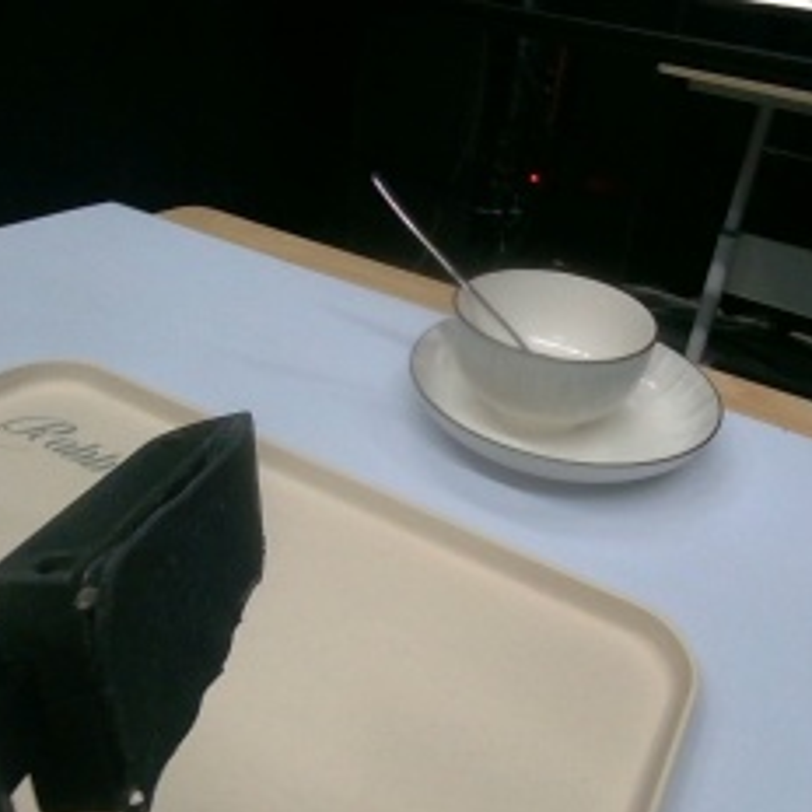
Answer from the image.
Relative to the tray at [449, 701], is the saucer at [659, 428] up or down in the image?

up

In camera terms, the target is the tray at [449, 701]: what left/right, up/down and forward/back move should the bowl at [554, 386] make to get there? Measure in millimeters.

left by 46, then down by 118, then back by 105

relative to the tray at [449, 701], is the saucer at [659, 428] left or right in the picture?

right

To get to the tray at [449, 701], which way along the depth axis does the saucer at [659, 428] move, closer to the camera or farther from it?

closer

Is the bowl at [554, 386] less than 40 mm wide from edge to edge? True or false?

False.

